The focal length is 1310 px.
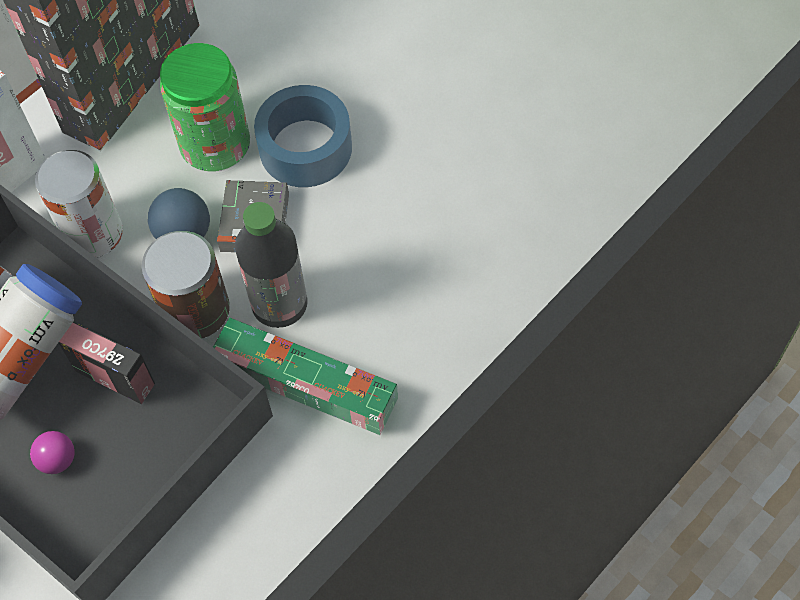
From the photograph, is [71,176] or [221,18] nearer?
[71,176]

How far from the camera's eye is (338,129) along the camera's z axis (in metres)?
1.449

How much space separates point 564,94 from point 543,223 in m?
0.177

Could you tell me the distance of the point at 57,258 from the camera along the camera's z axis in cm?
143.5

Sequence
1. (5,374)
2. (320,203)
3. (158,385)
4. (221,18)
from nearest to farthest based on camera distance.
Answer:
(5,374), (158,385), (320,203), (221,18)

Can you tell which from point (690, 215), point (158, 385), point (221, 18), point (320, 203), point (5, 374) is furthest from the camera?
point (221, 18)

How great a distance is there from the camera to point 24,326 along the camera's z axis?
4.127ft

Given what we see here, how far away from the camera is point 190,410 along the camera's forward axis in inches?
53.04

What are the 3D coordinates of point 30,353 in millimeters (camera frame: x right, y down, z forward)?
(-358, 52, 1268)

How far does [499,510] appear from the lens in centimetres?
110.2

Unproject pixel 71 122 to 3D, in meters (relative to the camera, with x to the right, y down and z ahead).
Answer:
(-0.371, -0.200, 1.475)

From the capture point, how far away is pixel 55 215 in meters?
1.360

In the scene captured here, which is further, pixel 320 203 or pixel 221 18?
pixel 221 18

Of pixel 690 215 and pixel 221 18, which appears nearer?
pixel 690 215

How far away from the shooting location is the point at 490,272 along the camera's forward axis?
1416 millimetres

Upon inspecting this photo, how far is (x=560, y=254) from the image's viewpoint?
4.670ft

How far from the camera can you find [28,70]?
199.3cm

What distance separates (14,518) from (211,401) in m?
0.225

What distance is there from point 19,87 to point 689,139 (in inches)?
41.57

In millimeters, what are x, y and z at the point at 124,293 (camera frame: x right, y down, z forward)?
(-285, -7, 1350)

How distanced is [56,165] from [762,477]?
137.3 cm

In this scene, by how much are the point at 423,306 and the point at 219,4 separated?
1.589ft

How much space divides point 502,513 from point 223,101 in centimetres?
54.6
